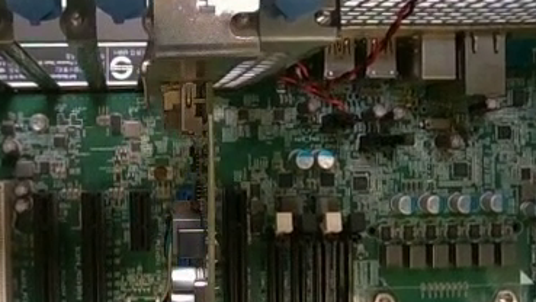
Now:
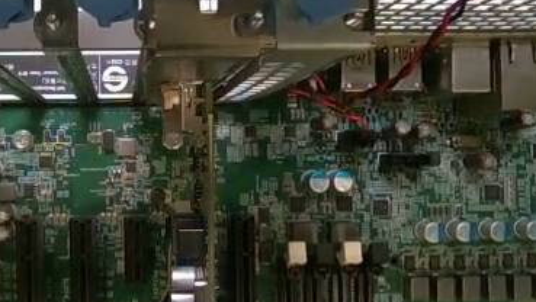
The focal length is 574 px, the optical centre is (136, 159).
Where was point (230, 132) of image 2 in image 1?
[225, 115]
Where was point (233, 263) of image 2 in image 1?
[227, 233]
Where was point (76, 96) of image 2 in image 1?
[87, 83]
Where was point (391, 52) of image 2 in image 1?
[369, 43]
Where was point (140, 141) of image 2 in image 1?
[144, 124]
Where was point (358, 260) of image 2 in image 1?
[338, 229]
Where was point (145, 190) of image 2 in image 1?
[149, 168]
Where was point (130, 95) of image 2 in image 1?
[134, 82]
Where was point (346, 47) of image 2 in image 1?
[318, 39]
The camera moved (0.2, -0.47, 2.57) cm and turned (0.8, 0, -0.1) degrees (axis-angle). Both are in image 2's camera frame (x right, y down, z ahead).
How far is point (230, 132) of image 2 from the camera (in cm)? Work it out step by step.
Same point in image 1: (225, 115)
Lens distortion: small
Corrected for the turn = (225, 115) rotated by (-0.8, 0, 0.1) degrees = (225, 123)
Disparity in y = 123 − 132 = -9 px, too small to triangulate
Depth by eye ≈ 22.6 cm
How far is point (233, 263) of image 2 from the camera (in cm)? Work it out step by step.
Same point in image 1: (227, 233)
Lens distortion: small
Corrected for the turn = (227, 233) rotated by (-0.8, 0, 0.1) degrees = (227, 241)
Disparity in y = 241 − 263 = -22 px
Pixels from centre = 241 − 159 = 82 px
Depth = (focal length × move down − pixels from centre × move ahead) ÷ disparity = (574 × (-0.47) − 82 × 2.57) ÷ (-22) = (-269.78 − 210.74) ÷ (-22) = -480.52 ÷ (-22) = 21.8 cm
